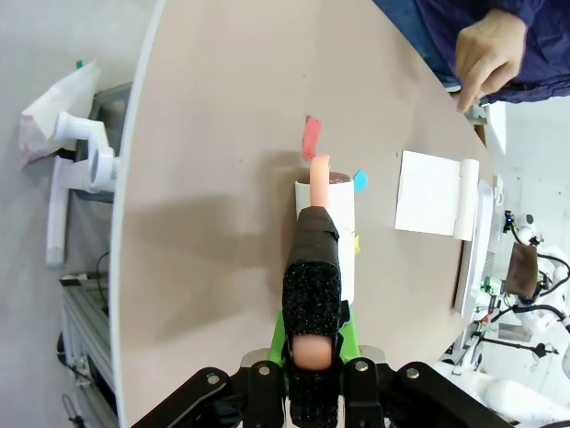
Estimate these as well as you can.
Q: Looking at this photo, would you say point <39, 84> is nearer to the camera than point <392, 323>?
A: no
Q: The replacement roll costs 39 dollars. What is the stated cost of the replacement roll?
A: 39 dollars
Q: Which is farther from the spot the photo was taken from, the red scrap at <310, 138> or point <523, 75>?
A: point <523, 75>
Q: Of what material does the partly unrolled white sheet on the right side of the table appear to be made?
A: Paper or paper towel
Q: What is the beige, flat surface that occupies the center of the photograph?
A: A tabletop
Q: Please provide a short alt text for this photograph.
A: A gripper reaches over a beige tabletop with small colored scraps while a person sits nearby.
